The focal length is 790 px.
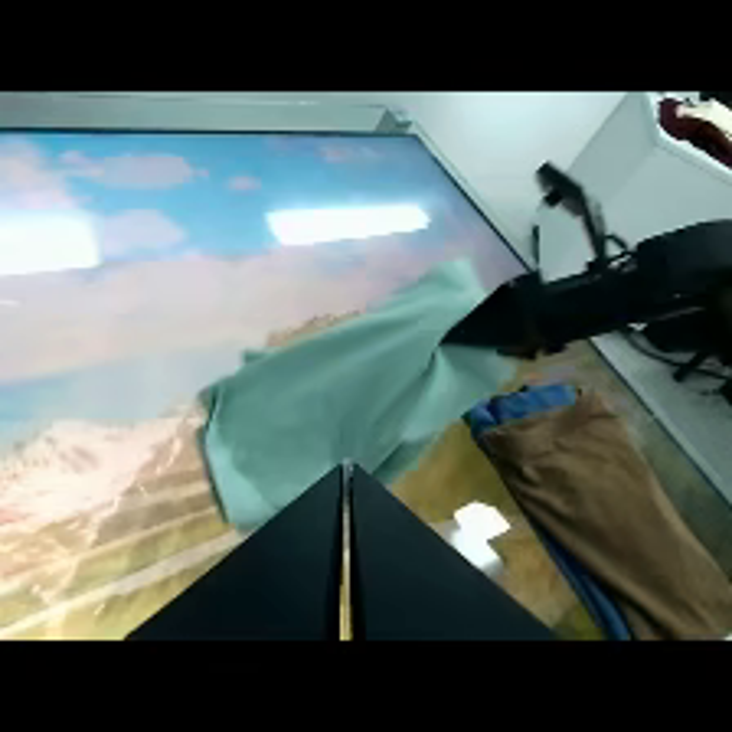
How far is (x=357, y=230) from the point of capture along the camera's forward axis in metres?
1.099

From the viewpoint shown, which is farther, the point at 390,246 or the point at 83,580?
the point at 390,246

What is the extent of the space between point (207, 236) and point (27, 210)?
20.6cm

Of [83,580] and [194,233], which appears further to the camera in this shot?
[194,233]

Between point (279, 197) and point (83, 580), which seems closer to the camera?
point (83, 580)

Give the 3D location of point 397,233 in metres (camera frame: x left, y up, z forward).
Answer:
(-0.081, 0.210, 1.134)

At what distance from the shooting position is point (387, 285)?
3.425 ft

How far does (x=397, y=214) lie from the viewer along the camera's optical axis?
116.9cm

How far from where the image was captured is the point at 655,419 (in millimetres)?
1108

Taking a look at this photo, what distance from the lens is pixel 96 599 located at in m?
0.628

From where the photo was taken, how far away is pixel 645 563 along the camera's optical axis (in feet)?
2.697

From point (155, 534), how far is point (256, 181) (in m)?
0.568

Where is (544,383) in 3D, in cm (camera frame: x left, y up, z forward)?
(-27.2, -0.7, 105.2)

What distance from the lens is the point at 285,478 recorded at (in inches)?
28.31

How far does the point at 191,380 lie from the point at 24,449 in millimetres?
184

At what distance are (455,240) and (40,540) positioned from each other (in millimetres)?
769

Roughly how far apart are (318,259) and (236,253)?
11.3 centimetres

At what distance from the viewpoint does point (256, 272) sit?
956mm

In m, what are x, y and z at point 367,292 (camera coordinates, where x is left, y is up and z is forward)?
(-0.034, 0.112, 1.019)

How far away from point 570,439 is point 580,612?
20.1cm

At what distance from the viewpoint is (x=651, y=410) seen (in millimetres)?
1118
